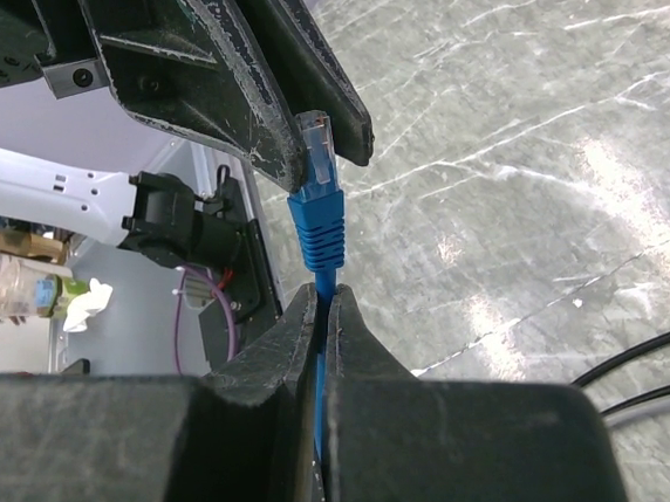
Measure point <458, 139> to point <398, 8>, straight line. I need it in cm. 20.2 centimeters
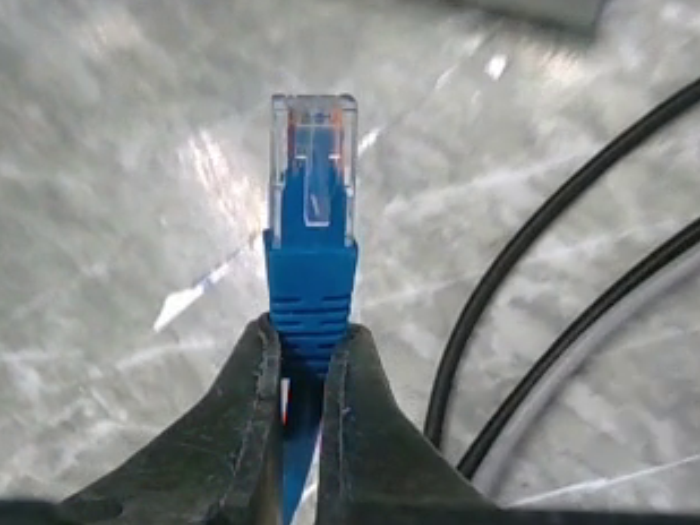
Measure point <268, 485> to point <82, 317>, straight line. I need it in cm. 25.9 centimeters
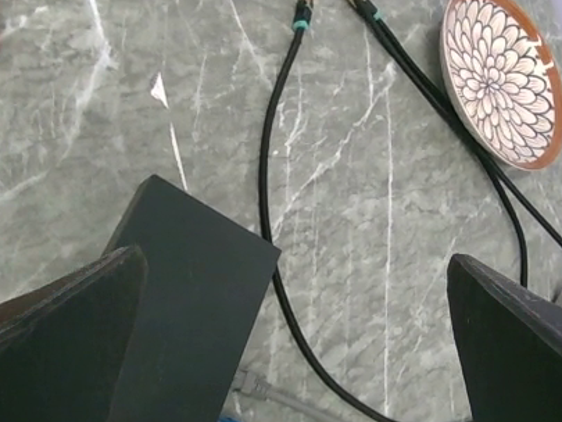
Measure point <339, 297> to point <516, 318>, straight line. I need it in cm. 32.6 centimeters
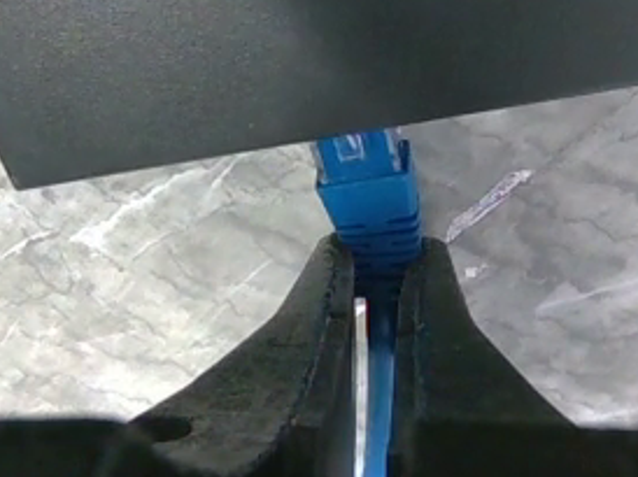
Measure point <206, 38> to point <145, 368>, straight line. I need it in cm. 8.4 centimeters
